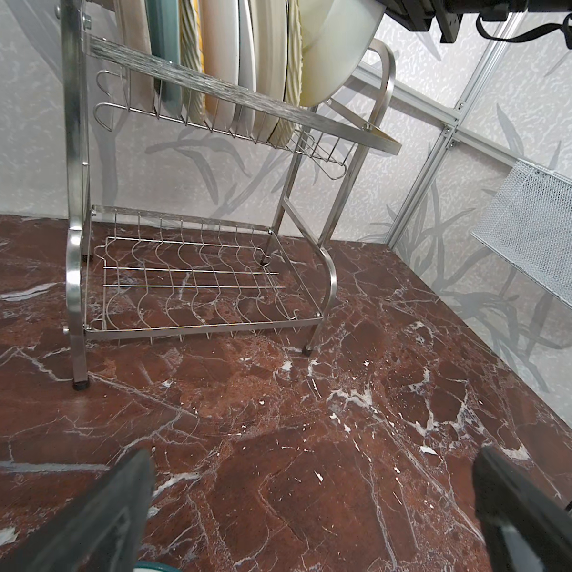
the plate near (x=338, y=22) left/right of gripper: Right.
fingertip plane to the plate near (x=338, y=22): 297 mm.
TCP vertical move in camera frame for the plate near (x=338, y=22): Up.
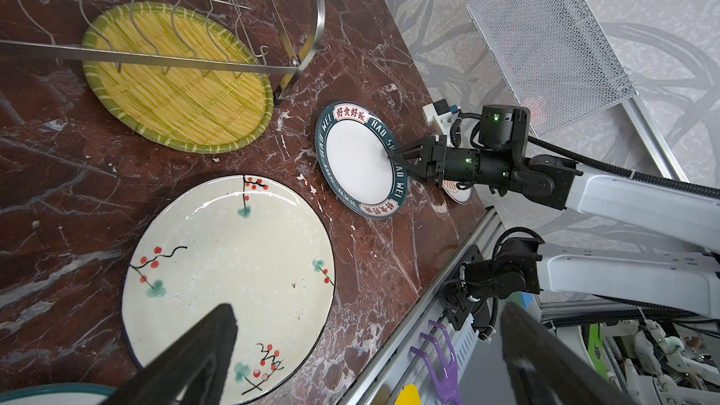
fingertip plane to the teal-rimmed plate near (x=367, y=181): 336 mm.
